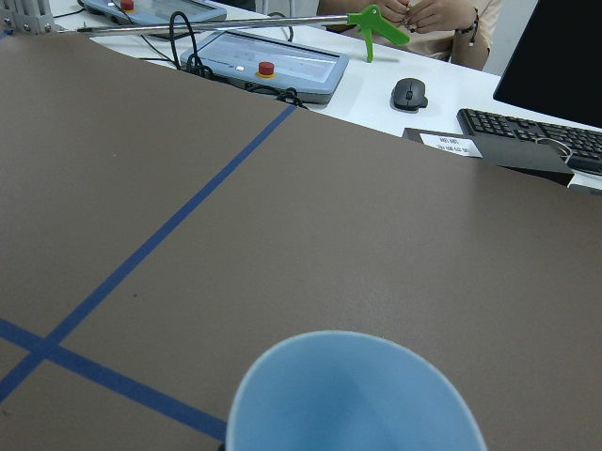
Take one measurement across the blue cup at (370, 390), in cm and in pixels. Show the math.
True span ~ 9.0 cm
Edges: (237, 390), (456, 390)
Apparent span = 456 - 237 = 219 px
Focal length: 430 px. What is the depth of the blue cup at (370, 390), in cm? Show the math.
Distance from the camera = focal length * true span / apparent span = 430 * 9.0 / 219 = 17.7 cm
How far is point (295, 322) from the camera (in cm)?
29.9
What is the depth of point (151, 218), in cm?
35.9
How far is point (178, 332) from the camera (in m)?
0.28
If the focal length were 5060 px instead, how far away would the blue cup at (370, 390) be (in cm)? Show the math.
Distance from the camera = focal length * true span / apparent span = 5060 * 9.0 / 219 = 207.9 cm
